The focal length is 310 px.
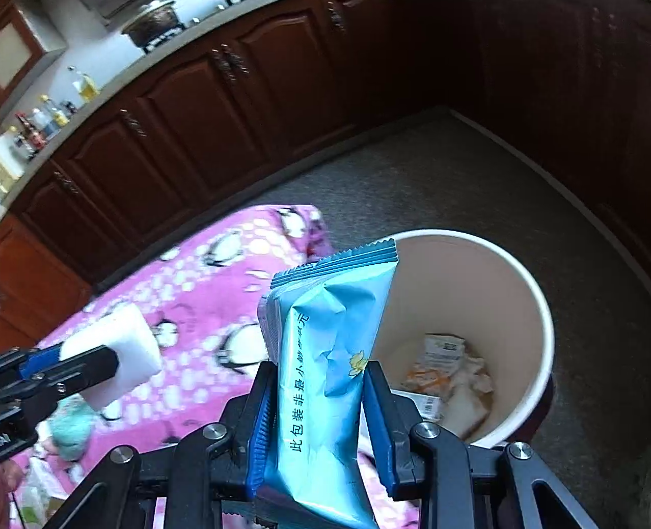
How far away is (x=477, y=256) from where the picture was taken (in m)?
0.35

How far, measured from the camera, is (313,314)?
0.10 m

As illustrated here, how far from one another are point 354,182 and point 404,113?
44.4cm

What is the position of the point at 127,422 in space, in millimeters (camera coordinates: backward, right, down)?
(-249, -207, 160)

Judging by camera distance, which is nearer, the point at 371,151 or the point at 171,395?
the point at 171,395

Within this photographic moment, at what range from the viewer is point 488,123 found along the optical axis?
41.74 inches

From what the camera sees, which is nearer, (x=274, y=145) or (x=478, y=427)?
(x=478, y=427)

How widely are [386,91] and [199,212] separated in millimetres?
977

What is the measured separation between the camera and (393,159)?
4.081ft

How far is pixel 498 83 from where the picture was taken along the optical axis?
2.780 feet

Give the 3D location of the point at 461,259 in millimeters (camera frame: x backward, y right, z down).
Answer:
(-371, 171, -8)

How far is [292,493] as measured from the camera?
7.5 cm

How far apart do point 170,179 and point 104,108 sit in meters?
0.43

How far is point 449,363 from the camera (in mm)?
481

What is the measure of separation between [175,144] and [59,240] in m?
0.76

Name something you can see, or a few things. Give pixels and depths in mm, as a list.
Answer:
- grey floor (438,175): 1102 mm
- foam block (136,347): 145 mm
- bin (535,308): 274 mm
- blue snack packet (327,363): 102 mm

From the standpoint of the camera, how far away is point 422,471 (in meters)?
0.06

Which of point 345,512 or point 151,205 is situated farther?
point 151,205
